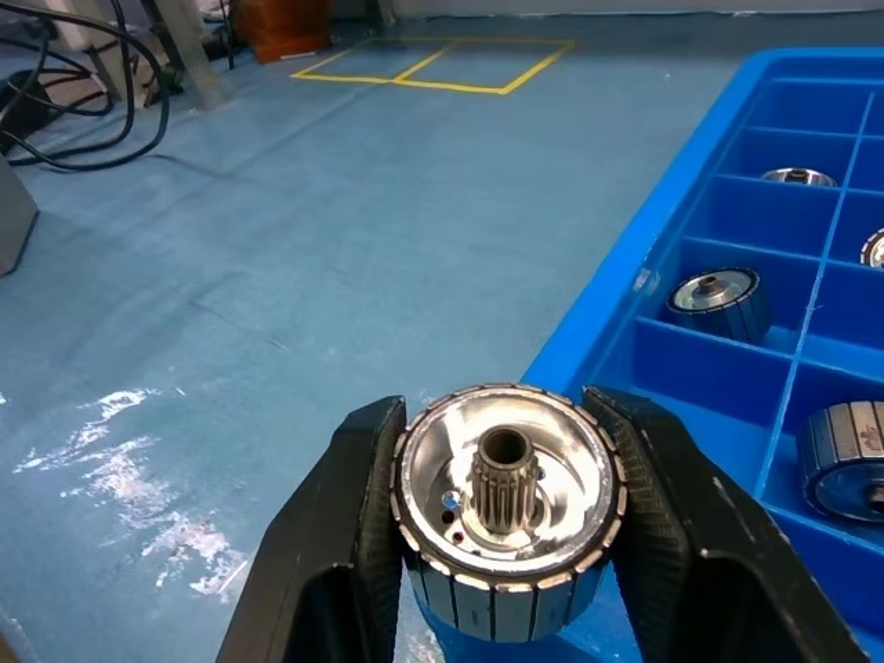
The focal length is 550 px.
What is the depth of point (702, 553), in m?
0.061
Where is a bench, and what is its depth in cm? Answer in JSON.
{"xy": [278, 305], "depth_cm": 34.6}
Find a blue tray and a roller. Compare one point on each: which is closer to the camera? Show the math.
Blue tray: at (718, 359), depth ≈ 19.2 cm
Roller: at (507, 510), depth ≈ 7.6 cm
Comparison: 7.6 < 19.2
Closer: roller
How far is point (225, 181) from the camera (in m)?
0.507
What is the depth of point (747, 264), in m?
0.224
